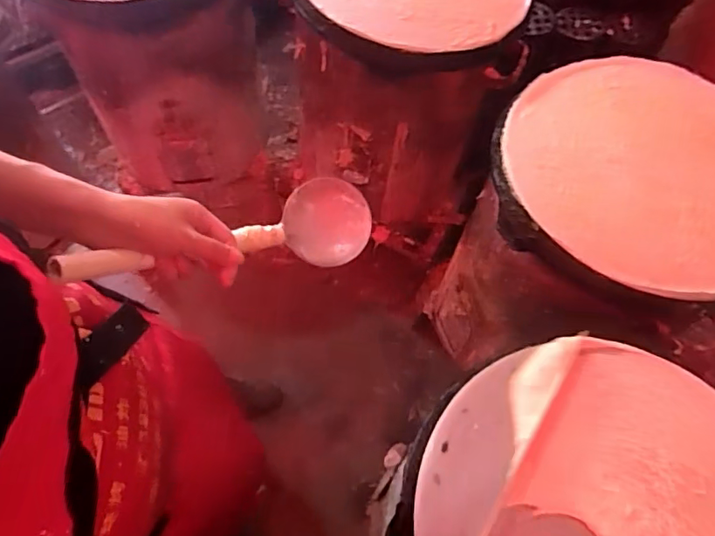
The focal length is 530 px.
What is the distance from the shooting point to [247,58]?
1021 millimetres

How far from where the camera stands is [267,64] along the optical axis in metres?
1.85

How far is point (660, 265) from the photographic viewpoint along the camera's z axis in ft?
2.05

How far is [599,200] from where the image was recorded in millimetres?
665

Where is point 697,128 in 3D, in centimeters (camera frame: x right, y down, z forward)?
(45.8, -18.8, 72.8)

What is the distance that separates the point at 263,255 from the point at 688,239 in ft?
3.62

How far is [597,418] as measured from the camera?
545 millimetres

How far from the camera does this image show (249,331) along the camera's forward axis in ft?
4.77

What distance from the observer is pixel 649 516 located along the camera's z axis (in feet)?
1.63

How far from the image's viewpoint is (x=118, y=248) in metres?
0.40

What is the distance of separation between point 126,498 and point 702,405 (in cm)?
56.0

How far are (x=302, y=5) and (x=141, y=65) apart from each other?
0.31 m

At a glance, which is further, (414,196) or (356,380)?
(356,380)

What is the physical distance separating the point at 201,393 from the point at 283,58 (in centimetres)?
146.8

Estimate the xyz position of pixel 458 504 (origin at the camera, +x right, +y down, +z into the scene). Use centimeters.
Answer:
(9.3, 21.9, 49.3)

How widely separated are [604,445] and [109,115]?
3.301 feet

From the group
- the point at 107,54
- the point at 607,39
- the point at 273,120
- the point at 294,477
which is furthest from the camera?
the point at 273,120

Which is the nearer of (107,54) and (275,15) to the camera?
(107,54)

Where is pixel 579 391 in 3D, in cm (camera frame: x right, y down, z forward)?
(23.2, 12.9, 56.2)

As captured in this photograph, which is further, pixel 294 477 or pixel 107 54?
pixel 294 477

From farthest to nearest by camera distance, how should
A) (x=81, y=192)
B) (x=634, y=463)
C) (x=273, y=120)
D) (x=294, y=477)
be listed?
1. (x=273, y=120)
2. (x=294, y=477)
3. (x=634, y=463)
4. (x=81, y=192)

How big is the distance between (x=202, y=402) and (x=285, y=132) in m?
1.20

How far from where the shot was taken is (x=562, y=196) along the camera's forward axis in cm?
66.6
